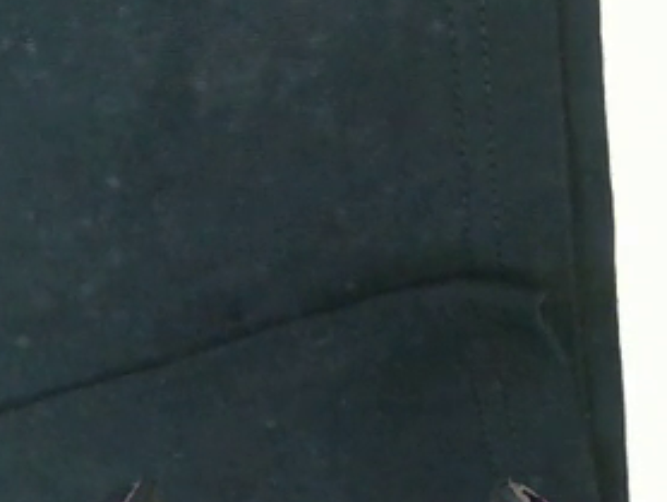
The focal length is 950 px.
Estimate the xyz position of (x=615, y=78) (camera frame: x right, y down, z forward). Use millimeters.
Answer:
(51, -31, 177)

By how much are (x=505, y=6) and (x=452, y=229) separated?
41mm

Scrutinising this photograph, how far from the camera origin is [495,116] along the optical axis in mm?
179

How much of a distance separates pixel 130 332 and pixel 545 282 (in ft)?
0.279

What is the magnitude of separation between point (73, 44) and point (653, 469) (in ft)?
0.471

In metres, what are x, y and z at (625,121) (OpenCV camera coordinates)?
(0.054, -0.023, 0.178)

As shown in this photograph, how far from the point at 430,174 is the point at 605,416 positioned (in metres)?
0.062

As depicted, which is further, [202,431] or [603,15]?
[202,431]

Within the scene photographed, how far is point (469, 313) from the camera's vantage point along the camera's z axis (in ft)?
0.618

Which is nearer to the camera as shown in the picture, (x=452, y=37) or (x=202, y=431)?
(x=452, y=37)

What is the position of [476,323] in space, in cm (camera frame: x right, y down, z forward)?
(2.8, 1.5, 18.9)

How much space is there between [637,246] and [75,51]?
113 millimetres

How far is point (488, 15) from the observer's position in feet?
0.575

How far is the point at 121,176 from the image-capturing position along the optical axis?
0.618 ft

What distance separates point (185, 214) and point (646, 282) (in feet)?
0.299

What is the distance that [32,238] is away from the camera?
0.633 feet

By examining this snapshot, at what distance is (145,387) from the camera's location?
19.7 cm

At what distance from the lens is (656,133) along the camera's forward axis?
0.178 metres

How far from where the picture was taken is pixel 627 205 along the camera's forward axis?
0.182m

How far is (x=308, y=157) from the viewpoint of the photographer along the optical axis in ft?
0.604
